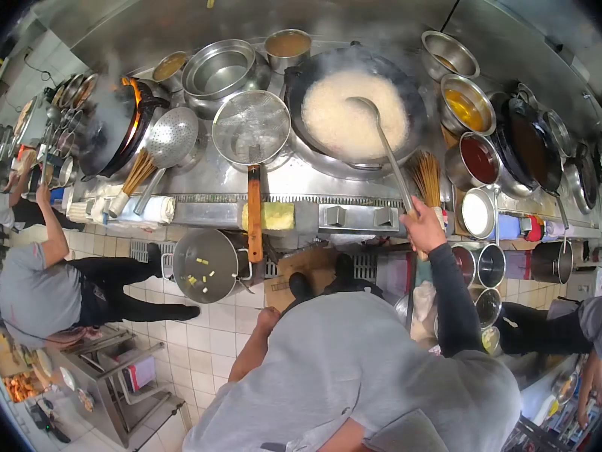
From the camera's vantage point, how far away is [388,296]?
3.905 ft

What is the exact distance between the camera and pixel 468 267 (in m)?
0.62

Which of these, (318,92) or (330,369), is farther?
(318,92)

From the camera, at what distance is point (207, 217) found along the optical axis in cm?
73.9

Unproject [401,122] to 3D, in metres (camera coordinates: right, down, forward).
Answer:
(0.329, -0.342, 0.655)

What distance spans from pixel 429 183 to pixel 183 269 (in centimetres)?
105.6

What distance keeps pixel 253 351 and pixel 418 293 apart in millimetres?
526

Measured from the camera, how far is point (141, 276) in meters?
1.40

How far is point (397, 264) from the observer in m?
1.21

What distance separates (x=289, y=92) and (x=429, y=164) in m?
0.53

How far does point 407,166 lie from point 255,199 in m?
0.55

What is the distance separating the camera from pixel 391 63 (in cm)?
64.6

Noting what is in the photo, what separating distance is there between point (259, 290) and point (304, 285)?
296mm

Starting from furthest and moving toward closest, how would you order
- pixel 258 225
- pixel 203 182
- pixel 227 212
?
pixel 203 182 > pixel 227 212 > pixel 258 225

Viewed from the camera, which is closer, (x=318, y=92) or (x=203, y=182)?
(x=318, y=92)

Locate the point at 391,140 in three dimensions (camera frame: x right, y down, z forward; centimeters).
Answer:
(27.4, -26.2, 63.4)

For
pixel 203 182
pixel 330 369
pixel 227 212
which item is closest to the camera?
pixel 330 369

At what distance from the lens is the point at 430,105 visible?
30.52 inches

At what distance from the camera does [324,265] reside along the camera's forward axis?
1417 millimetres

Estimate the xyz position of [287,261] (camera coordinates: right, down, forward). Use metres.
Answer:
(-0.089, 0.229, 1.463)

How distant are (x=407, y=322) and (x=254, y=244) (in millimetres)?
571

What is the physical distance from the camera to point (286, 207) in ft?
2.26
